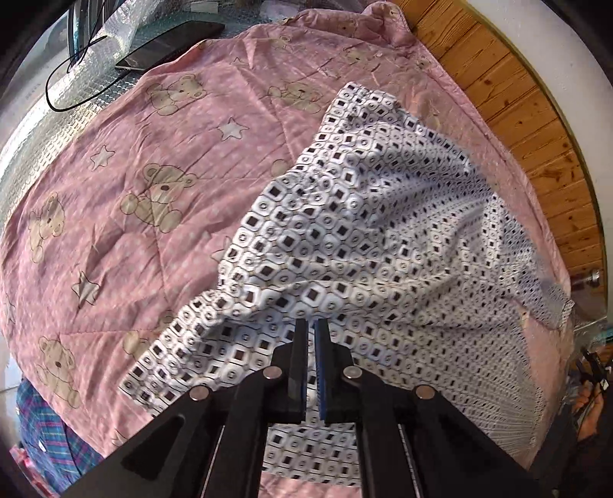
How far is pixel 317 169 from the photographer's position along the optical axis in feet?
0.569

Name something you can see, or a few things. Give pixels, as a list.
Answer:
- wood-panelled wall (509,115)
- black cable (80,103)
- dark tablet (168,46)

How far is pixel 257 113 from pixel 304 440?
11.30 inches

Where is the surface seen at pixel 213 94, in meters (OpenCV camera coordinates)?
(-0.095, -0.171, 0.179)

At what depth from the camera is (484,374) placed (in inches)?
8.80

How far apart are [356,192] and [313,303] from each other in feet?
0.296

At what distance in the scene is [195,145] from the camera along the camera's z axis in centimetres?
16.7

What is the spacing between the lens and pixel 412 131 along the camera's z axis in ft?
0.668

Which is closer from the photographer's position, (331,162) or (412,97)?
(331,162)

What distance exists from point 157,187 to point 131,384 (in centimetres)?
14.8

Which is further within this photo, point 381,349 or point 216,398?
point 381,349

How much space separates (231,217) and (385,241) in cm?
12.5

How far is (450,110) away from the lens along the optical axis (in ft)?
1.064

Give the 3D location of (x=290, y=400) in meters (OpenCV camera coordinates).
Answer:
(-0.006, 0.045, 0.069)

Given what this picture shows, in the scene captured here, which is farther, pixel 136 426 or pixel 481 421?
pixel 481 421

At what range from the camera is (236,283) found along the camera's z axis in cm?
14.0

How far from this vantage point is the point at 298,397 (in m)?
0.070

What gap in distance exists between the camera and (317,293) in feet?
0.493
